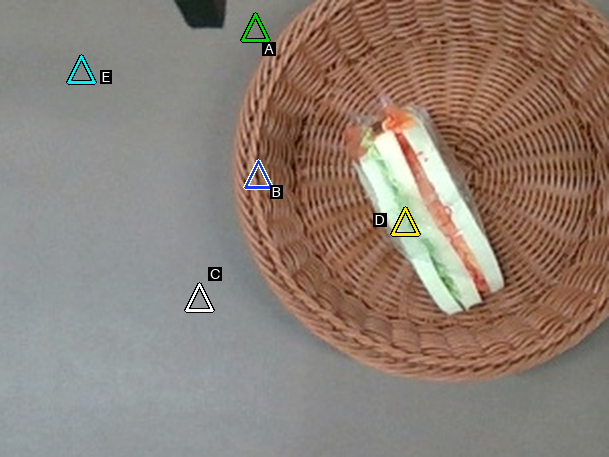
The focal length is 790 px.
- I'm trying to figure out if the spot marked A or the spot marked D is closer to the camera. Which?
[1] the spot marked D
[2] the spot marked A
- 1
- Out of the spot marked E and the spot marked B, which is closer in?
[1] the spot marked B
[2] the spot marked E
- 1
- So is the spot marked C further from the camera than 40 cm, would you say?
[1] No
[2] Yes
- 2
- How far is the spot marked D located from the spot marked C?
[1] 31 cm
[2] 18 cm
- 2
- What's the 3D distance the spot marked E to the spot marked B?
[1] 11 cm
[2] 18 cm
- 2
